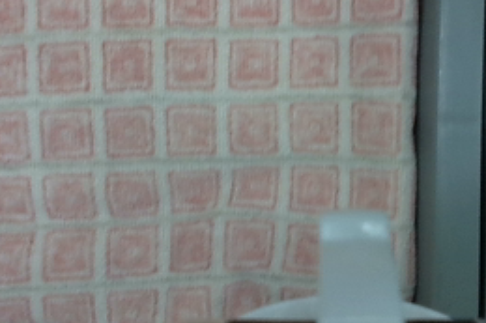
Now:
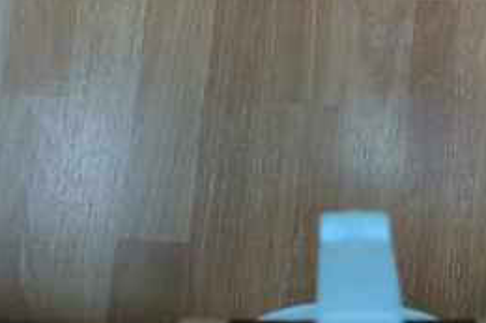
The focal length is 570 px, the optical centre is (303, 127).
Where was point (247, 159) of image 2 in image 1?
out of view
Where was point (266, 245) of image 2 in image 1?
out of view
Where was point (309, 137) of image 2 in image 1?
out of view
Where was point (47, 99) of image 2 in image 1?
out of view
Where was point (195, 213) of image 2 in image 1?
out of view
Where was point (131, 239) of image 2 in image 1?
out of view
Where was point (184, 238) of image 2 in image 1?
out of view
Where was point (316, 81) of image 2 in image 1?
out of view
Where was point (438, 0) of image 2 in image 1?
out of view
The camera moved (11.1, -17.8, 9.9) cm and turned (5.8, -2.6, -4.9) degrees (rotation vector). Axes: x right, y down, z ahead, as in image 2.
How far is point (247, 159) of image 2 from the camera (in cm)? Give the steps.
Match in image 1: out of view, so can't triangulate
Depth by eye ≈ 22.6 cm
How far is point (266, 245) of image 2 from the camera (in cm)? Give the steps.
Match in image 1: out of view, so can't triangulate
Depth by eye ≈ 22.2 cm
